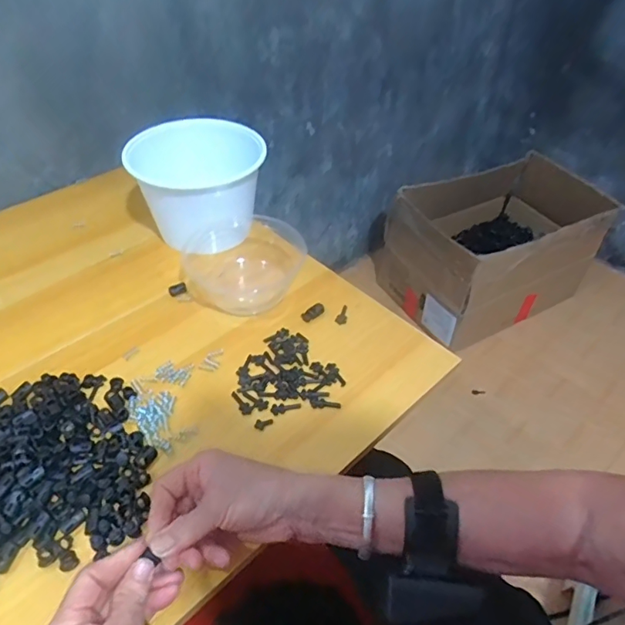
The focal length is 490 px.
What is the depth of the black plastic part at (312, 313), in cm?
56.7
